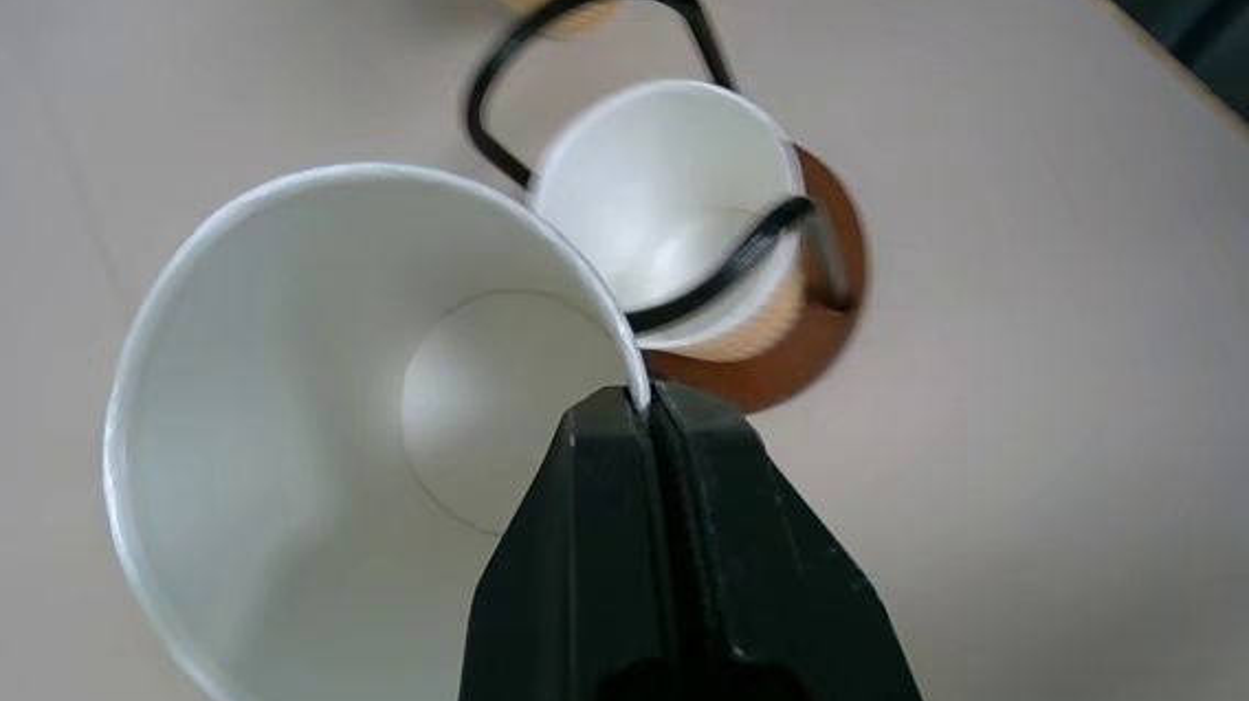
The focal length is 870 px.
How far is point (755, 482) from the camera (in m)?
0.072
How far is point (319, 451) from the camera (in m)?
0.142
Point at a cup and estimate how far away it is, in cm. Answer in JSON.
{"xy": [357, 361], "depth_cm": 14.8}
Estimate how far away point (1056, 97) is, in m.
0.287
